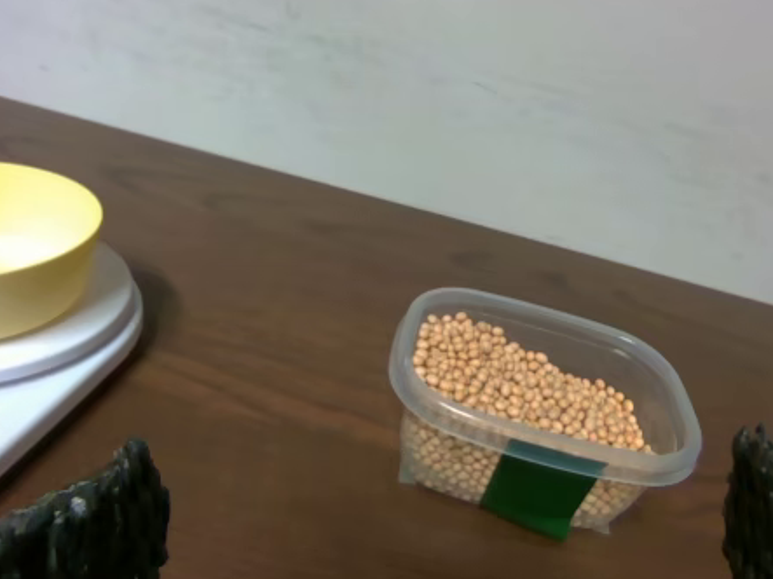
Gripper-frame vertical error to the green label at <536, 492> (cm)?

down: 13.1

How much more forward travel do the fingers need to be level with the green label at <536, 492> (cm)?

14.2

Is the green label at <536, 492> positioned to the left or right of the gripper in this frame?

right

